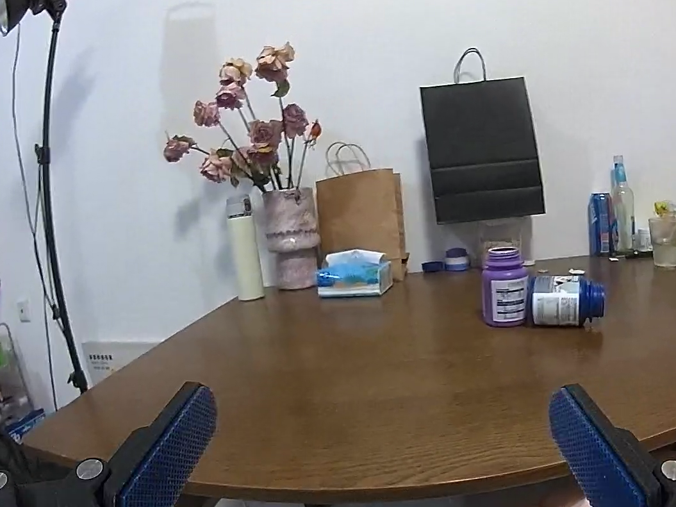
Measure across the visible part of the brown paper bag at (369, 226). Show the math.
True size ≈ 20.5 cm
Edges: (320, 231), (403, 223)
Size in the image = √((403 - 320)² + (231 - 223)²) = 83 px
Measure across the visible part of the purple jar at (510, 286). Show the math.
True size ≈ 5.8 cm
Edges: (482, 286), (527, 286)
Size in the image = 527 - 482 = 45 px
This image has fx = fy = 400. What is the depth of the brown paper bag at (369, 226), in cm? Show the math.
Depth = focal length · true size / size in the image = 400 · 20.5 / 83 = 98.8 cm
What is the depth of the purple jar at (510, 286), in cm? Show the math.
Depth = focal length · true size / size in the image = 400 · 5.8 / 45 = 51.6 cm
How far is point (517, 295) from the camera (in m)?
0.483
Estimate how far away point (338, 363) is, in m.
0.444
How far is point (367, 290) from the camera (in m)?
0.763
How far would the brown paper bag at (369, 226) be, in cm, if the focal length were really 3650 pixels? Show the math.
Depth = focal length · true size / size in the image = 3650 · 20.5 / 83 = 901.5 cm
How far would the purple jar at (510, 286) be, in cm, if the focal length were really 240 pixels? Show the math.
Depth = focal length · true size / size in the image = 240 · 5.8 / 45 = 30.9 cm
